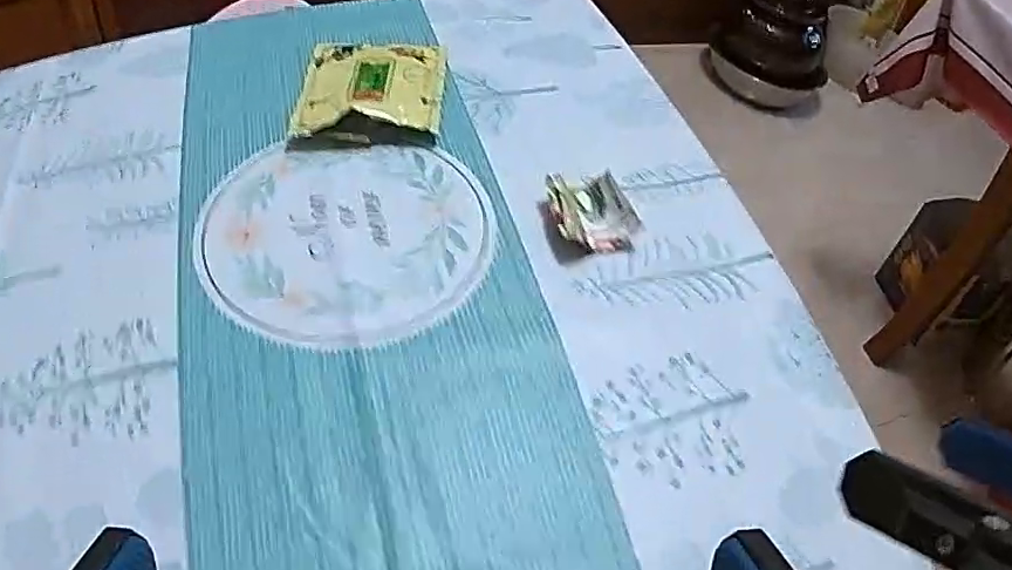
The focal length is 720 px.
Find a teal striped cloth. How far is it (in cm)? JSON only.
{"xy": [411, 564], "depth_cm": 34.9}
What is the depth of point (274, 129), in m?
0.538
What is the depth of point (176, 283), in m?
0.449
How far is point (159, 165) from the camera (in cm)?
51.6
